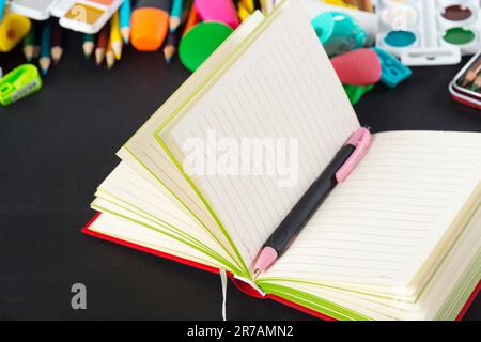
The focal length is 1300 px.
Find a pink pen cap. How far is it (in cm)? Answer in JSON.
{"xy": [357, 154], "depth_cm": 80.3}
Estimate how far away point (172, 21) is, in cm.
93.3
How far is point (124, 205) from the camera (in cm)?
78.2
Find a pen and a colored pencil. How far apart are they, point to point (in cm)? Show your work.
Pen: at (313, 199), depth ≈ 78.1 cm
Colored pencil: at (46, 48), depth ≈ 93.6 cm
Gap across the image ≈ 21.1 cm
Depth gap = 93.6 − 78.1 = 15.5 cm
Straight-line distance = √(gap across the image² + depth gap²) = √(21.1² + 15.5²) = 26.2 cm
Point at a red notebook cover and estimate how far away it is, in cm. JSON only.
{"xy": [235, 280], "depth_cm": 78.1}
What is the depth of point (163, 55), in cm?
93.5
